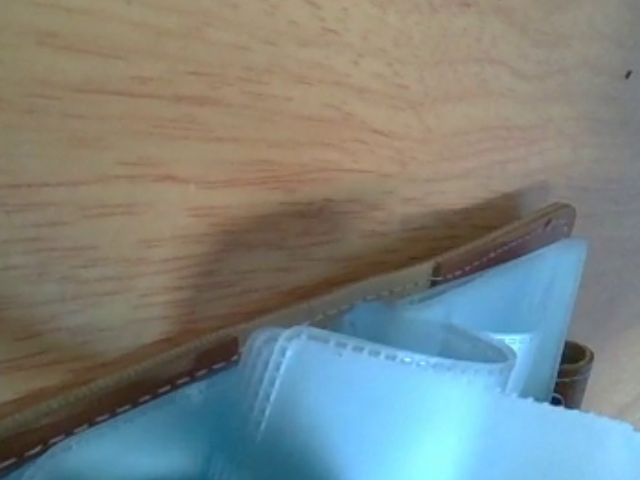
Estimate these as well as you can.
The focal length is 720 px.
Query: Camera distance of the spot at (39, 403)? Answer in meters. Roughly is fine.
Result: 0.08 m.
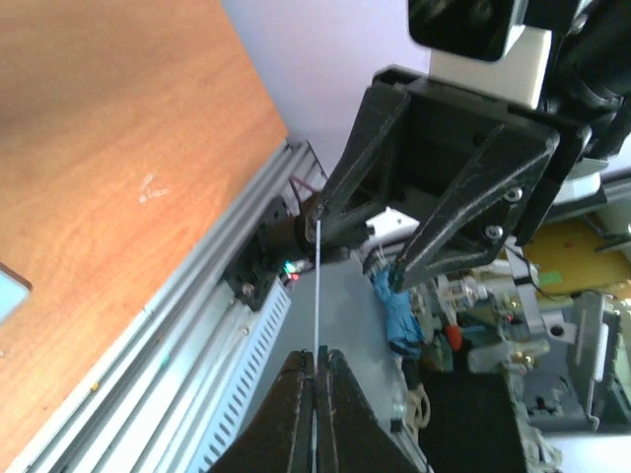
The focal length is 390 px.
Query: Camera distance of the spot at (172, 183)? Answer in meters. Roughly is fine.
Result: 0.42 m.
